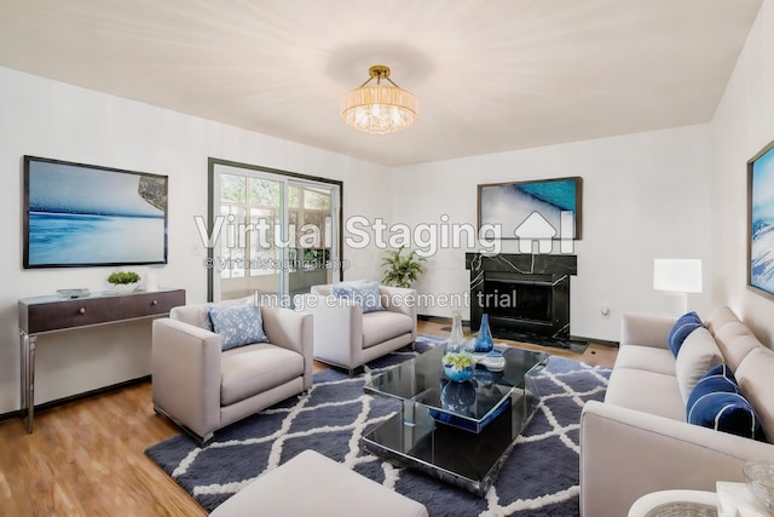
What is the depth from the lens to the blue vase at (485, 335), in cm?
289.5
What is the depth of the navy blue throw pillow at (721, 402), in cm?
131.4
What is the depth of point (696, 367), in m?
1.823
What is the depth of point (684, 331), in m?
2.521
